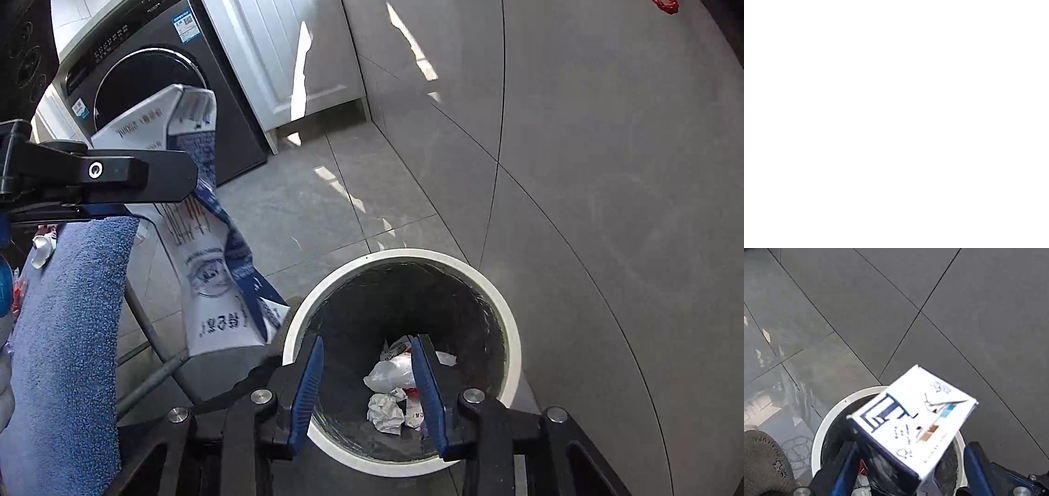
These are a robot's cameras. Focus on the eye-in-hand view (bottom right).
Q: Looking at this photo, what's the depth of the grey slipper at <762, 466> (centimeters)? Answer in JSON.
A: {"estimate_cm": 43.6}
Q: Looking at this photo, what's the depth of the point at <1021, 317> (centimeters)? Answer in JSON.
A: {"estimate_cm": 31.2}
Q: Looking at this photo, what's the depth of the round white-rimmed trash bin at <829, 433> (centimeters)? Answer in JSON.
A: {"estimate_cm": 34.4}
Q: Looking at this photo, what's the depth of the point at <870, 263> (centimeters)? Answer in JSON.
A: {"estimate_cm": 47.5}
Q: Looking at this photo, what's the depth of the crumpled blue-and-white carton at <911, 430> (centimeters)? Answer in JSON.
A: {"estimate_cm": 8.8}
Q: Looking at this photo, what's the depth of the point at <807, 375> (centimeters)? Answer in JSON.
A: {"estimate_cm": 64.6}
